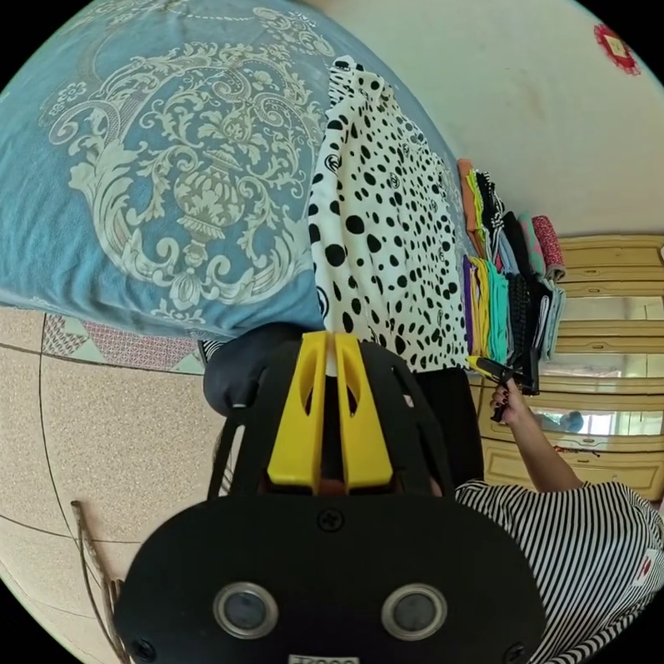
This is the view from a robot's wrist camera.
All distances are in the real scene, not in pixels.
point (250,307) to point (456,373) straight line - 60.4 centimeters
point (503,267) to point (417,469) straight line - 148.4 centimeters
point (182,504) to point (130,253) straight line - 84.3 centimeters
